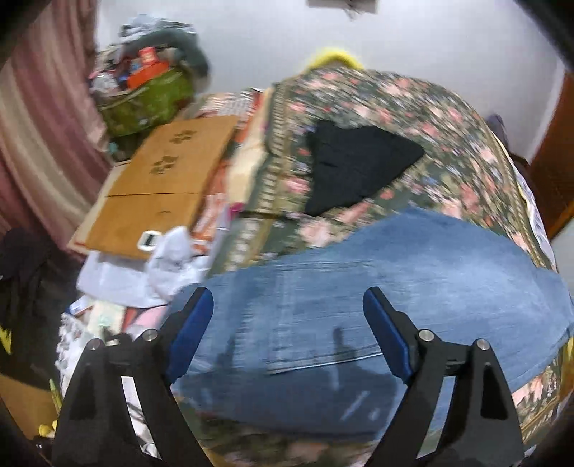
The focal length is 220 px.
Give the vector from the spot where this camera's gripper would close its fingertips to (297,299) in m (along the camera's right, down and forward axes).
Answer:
(0.010, 0.030, 0.076)

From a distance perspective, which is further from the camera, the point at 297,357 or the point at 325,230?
the point at 325,230

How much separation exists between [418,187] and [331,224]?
0.160 metres

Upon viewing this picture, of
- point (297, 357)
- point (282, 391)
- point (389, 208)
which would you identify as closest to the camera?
point (282, 391)

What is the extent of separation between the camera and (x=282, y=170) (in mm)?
436

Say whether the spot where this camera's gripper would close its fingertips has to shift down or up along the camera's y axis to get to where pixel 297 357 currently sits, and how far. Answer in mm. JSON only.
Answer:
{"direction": "down", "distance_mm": 69}

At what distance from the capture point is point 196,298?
95 mm

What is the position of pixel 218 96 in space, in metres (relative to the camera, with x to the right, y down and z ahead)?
(-0.304, -0.591, 0.801)

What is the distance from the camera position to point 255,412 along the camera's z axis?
0.130 meters

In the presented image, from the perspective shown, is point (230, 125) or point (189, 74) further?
point (189, 74)

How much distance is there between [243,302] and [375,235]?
0.532 feet

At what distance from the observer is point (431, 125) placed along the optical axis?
0.461 metres

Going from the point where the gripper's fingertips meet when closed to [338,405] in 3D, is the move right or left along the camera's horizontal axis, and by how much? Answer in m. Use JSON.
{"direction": "right", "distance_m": 0.037}

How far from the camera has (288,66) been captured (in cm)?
113.9

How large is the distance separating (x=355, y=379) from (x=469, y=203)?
0.355 metres

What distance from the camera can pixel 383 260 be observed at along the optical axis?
216mm

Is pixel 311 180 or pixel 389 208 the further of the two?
pixel 311 180

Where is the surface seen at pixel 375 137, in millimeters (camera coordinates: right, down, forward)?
(207, -222, 460)

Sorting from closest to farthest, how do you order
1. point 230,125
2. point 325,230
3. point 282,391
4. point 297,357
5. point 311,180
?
point 282,391, point 297,357, point 325,230, point 311,180, point 230,125

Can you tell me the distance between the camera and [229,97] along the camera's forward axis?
0.781 meters

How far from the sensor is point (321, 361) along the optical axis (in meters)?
0.155

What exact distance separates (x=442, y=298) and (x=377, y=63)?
148.9cm

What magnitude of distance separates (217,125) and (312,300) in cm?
60.6

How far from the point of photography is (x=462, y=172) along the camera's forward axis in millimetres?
314

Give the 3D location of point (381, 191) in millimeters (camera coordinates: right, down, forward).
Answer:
(163, -71, 357)

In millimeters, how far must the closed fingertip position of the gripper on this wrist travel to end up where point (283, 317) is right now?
78

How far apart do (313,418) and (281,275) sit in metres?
0.150
